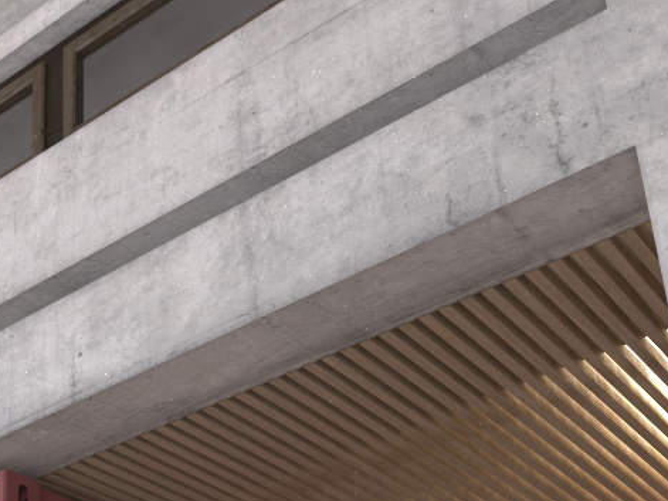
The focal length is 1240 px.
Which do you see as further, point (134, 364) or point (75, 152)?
point (75, 152)

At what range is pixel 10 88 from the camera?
5.31m

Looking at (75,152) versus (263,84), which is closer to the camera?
(263,84)

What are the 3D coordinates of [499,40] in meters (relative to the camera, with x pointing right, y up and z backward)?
(0.46, 0.57, -3.79)

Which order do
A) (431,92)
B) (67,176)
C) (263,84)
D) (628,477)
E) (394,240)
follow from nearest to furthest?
(394,240)
(431,92)
(263,84)
(67,176)
(628,477)

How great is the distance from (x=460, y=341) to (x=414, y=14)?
0.98m

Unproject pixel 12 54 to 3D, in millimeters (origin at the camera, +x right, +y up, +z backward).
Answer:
(-1313, 780, -5304)

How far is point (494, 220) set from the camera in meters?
3.52

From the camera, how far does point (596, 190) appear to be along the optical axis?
11.3 ft

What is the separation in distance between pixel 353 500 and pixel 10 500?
1.42m

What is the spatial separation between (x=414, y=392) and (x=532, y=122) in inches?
44.3

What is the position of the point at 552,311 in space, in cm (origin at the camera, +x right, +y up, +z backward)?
(67, -19, -395)

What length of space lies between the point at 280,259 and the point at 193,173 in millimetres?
581

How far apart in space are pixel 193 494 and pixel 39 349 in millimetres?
900

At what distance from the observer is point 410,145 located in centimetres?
376

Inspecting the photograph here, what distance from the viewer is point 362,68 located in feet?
13.2

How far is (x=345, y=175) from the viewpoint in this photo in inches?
152

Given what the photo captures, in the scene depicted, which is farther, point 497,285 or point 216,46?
point 216,46

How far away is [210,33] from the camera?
4.72 m

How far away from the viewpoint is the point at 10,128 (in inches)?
207

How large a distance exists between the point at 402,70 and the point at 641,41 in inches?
29.4

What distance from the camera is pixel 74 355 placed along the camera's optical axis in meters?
4.24

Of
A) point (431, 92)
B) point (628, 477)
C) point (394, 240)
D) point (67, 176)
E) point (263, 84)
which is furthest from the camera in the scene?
point (628, 477)
